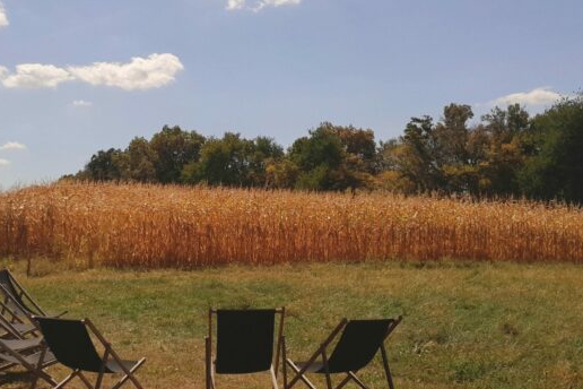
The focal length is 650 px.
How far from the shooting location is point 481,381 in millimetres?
7054

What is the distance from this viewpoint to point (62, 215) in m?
17.7

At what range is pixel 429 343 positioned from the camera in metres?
8.53

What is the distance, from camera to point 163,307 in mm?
11004

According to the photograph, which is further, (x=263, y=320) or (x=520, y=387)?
(x=520, y=387)

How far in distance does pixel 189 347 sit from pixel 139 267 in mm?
7845

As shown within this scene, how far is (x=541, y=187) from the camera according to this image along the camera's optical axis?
42.6 metres

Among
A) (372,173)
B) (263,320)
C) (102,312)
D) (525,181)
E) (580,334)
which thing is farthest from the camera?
(372,173)

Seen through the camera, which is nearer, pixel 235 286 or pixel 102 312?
pixel 102 312

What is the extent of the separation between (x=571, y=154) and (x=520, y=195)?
4419 millimetres

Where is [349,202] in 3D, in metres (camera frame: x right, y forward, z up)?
(1.71, 19.44, -0.26)

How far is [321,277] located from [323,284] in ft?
3.88

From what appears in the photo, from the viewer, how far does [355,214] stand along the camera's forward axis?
706 inches

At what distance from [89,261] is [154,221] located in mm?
1921

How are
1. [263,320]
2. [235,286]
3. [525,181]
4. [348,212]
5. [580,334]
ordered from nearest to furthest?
[263,320] → [580,334] → [235,286] → [348,212] → [525,181]

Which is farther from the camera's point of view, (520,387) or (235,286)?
(235,286)

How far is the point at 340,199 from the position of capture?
808 inches

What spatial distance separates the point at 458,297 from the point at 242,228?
23.5ft

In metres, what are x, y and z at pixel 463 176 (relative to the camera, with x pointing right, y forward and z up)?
(12.78, 49.33, 1.28)

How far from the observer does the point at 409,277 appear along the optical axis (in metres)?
13.7

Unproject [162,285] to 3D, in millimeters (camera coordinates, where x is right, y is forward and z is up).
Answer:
(-2646, 13158, -1860)

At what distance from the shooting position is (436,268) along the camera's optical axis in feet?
54.1

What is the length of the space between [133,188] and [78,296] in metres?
12.9
